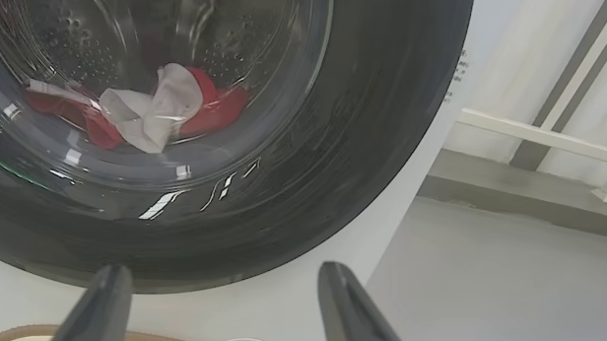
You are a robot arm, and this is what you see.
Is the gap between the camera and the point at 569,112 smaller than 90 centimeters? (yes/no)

No

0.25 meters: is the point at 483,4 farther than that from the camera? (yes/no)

Yes

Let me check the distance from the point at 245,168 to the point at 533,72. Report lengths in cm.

About 134.1 centimeters

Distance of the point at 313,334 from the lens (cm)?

About 56.9 centimeters

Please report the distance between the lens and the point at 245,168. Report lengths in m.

About 0.427 meters

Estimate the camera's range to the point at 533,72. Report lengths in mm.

About 1526 millimeters

